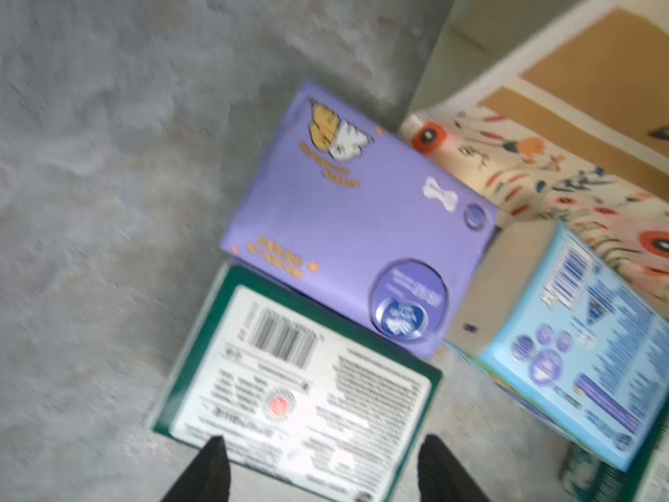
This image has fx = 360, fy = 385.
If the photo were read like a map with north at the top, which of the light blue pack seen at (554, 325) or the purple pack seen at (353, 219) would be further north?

The purple pack.

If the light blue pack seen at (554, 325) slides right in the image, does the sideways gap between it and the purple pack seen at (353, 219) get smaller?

No.

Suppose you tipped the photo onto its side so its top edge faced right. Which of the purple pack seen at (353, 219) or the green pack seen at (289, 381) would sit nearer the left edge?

The green pack.

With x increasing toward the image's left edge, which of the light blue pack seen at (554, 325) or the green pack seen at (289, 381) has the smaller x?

The light blue pack.

